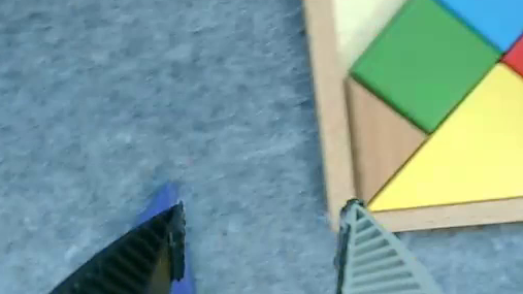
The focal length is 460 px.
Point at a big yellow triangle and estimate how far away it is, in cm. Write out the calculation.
Pixel: (460, 151)
Edge pixels: (435, 132), (507, 198)
Size in pixels = √((507 − 435)² + (198 − 132)²) = 98 px
Actual size ≈ 3.6 cm
Distance from the camera = focal length × actual size / size in pixels = 460 × 3.6 / 98 = 16.9 cm
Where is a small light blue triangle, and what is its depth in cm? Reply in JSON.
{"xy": [491, 5], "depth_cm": 15.2}
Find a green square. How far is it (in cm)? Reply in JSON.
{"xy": [414, 57], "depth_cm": 15.8}
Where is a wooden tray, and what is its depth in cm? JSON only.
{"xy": [325, 57], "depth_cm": 16.2}
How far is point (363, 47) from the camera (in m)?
0.166
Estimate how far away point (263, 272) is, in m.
0.189
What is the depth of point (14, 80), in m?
0.180
